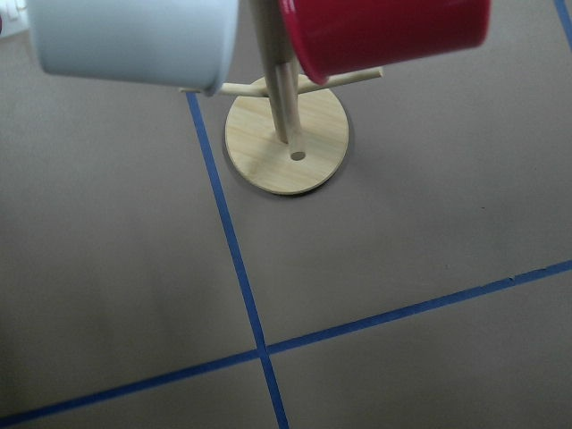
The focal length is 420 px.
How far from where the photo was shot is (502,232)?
1.401 ft

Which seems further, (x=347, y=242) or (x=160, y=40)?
(x=347, y=242)

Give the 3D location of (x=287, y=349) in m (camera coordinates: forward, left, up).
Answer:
(0.427, -0.001, -0.137)

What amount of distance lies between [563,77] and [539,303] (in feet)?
0.776

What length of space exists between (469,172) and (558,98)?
0.121 metres

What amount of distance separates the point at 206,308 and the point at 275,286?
0.248 feet

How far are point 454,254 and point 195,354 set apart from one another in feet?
0.937

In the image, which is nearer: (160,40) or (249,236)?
(160,40)

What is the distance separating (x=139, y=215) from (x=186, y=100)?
130mm

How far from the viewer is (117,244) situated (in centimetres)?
43.3

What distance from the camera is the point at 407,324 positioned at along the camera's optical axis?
42.5 cm

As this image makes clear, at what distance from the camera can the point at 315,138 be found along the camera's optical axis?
423 mm

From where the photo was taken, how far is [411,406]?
0.422 meters

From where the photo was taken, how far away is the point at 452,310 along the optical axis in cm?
42.5

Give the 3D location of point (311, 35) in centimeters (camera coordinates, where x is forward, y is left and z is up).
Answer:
(18.5, -1.1, 8.1)

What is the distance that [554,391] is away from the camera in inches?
16.55

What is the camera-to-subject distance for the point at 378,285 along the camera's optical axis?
427 mm

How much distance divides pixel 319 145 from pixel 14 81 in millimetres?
332

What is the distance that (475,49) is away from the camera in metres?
0.434

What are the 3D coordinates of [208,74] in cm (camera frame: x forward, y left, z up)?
(19.6, 3.7, 6.7)
